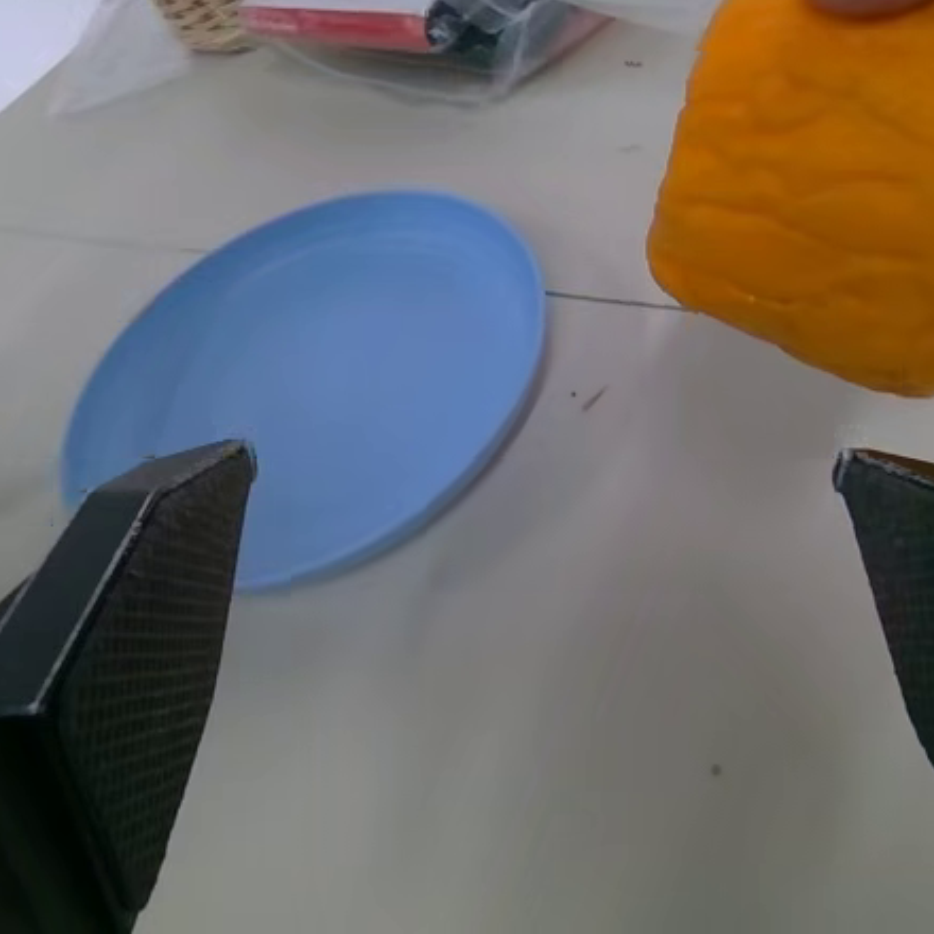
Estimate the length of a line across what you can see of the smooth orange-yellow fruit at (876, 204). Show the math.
Actual size ~ 5.4 cm
Edges: (832, 374), (930, 3)
Apparent size = sqrt((930 - 832)**2 + (374 - 3)**2) = 384 px
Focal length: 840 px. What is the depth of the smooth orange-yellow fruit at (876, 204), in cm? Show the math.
Depth = focal length * actual size / apparent size = 840 * 5.4 / 384 = 11.8 cm
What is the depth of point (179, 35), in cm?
64.9
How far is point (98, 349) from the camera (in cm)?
41.7
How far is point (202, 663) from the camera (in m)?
0.085
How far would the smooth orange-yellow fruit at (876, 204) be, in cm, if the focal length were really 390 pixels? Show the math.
Depth = focal length * actual size / apparent size = 390 * 5.4 / 384 = 5.5 cm
